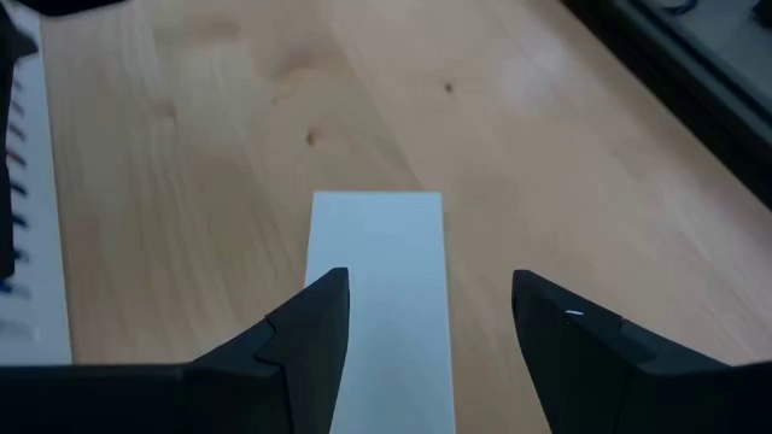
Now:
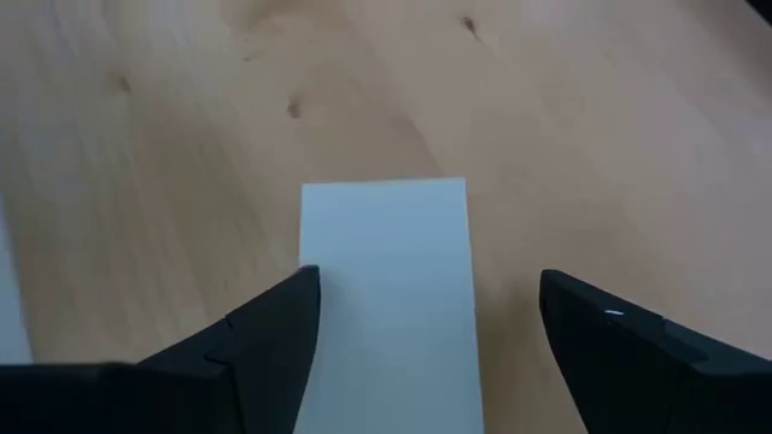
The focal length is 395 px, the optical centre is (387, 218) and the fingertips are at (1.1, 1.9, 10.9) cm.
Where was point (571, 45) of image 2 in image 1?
[523, 107]
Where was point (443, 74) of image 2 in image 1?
[427, 121]
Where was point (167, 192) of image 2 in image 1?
[200, 199]
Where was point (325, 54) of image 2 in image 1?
[337, 101]
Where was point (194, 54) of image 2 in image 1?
[232, 95]
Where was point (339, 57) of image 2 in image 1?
[348, 103]
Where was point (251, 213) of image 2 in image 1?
[269, 217]
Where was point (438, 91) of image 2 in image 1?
[423, 132]
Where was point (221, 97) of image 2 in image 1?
[251, 127]
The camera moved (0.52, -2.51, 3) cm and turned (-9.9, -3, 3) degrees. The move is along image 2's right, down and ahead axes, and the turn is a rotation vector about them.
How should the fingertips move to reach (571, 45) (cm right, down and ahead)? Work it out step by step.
Match in image 1: (523, 107)
Lens distortion: small
With the camera's turn undone = (523, 107) rotated by (9.9, 3, -3) degrees = (549, 17)
Shift in y = 17 - 45 = -28 px
Pixels from centre = 17 - 218 = -201 px
Depth = (focal length * move down - pixels from centre * move ahead) / shift = (395 * (-2.51) - (-201) * 3) / (-28) = (-991.45 - (-603)) / (-28) = -388.45 / (-28) = 13.9 cm
Right of the camera = (x - centre x) * depth / focal length = (571 - 387) * 13.9 / 395 = 6.5 cm
Down from the camera = (y - centre y) * depth / focal length = (45 - 218) * 13.9 / 395 = -6.1 cm
Offset = (right, down, depth) - fingertips = (6.5, -6.1, 13.9) - (1.1, 1.9, 10.9) = (5.4, -8.0, 3.0) cm
Is that point where the fingertips would close? no
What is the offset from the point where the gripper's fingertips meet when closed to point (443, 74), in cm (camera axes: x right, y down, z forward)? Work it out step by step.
Match in image 1: (427, 121)
Lens distortion: small
With the camera's turn undone = (427, 121) rotated by (9.9, 3, -3) degrees = (444, 41)
Shift in y = 41 - 74 = -33 px
Pixels from centre = 41 - 218 = -177 px
Depth = (focal length * move down - pixels from centre * move ahead) / shift = (395 * (-2.51) - (-177) * 3) / (-33) = (-991.45 - (-531)) / (-33) = -460.45 / (-33) = 14.0 cm
Right of the camera = (x - centre x) * depth / focal length = (443 - 387) * 14.0 / 395 = 2.0 cm
Down from the camera = (y - centre y) * depth / focal length = (74 - 218) * 14.0 / 395 = -5.1 cm
Offset = (right, down, depth) - fingertips = (2.0, -5.1, 14.0) - (1.1, 1.9, 10.9) = (0.9, -7.0, 3.1) cm
Is that point where the fingertips would close? no
